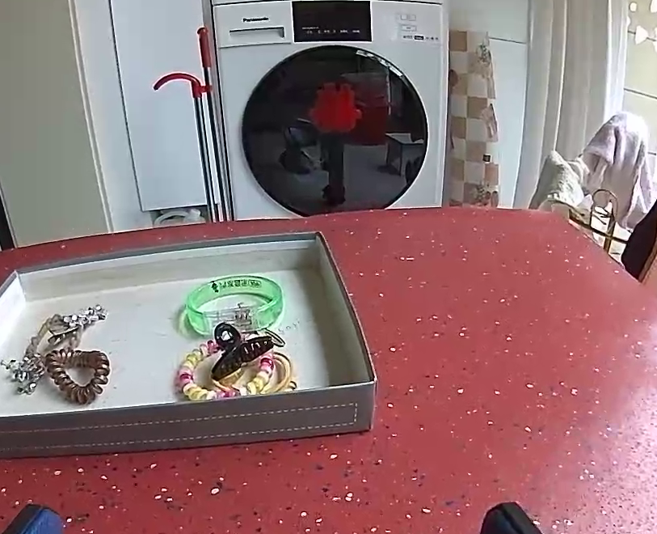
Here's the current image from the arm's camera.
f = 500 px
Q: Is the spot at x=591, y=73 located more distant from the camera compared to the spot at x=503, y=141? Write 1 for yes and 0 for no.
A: 0
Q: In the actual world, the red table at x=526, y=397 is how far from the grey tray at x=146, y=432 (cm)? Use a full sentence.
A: The grey tray at x=146, y=432 lies at a distance from the red table at x=526, y=397 of about 23.7 centimetres.
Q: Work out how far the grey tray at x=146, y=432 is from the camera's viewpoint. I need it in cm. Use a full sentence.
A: Seen from the camera, the grey tray at x=146, y=432 lies at a depth of 24.8 centimetres.
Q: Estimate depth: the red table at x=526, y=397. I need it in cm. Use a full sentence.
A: Along the camera's viewing axis, the red table at x=526, y=397 is 30.0 centimetres out.
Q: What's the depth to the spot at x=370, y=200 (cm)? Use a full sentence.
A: In this image, the depth of the spot at x=370, y=200 is roughly 141.0 centimetres.
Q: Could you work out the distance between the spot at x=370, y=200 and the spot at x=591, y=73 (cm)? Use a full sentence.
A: The straight-line distance between the spot at x=370, y=200 and the spot at x=591, y=73 is 71.3 centimetres.
